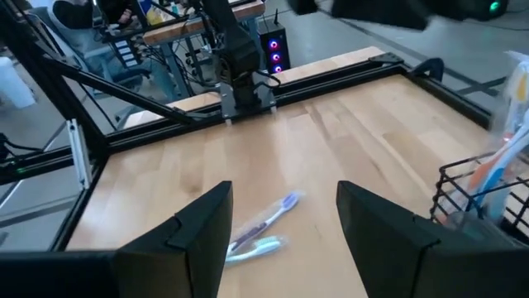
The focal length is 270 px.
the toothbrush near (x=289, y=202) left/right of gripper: right
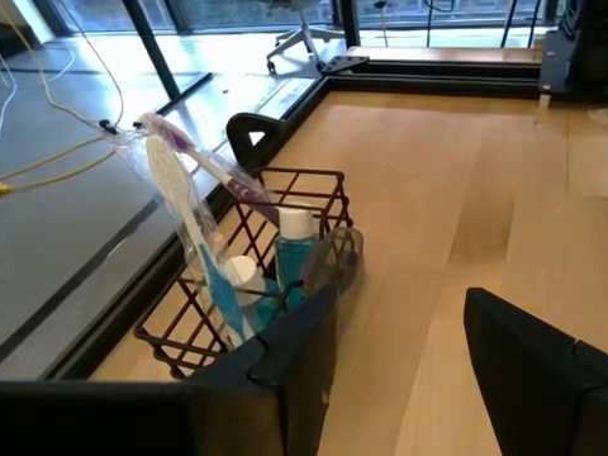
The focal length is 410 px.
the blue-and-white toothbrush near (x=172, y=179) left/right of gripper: left
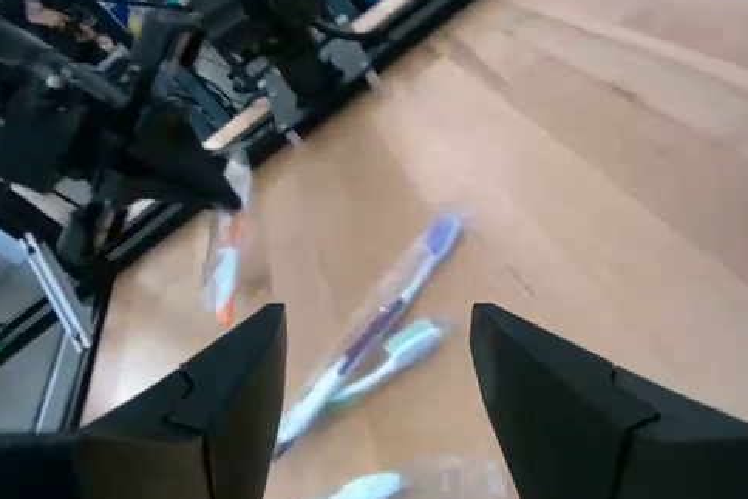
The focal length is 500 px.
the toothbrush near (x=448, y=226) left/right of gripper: right
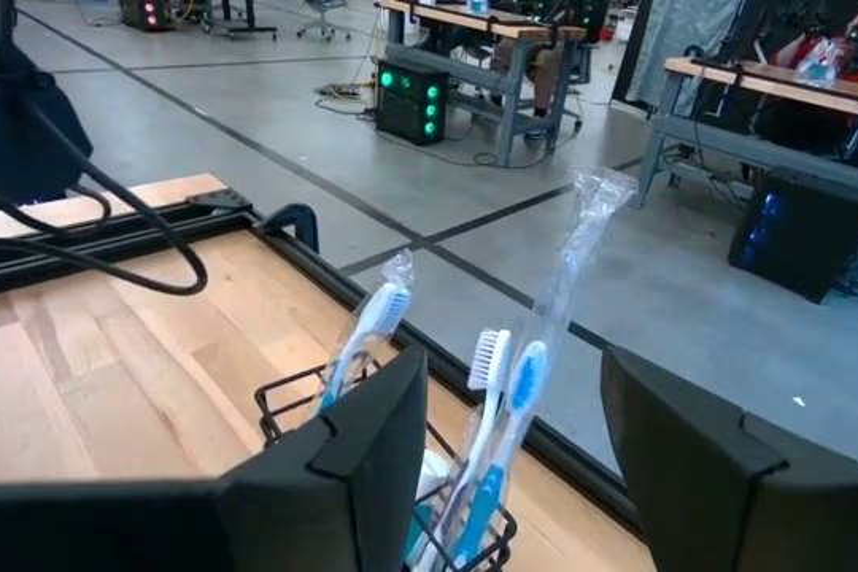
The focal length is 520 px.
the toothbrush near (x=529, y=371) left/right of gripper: right
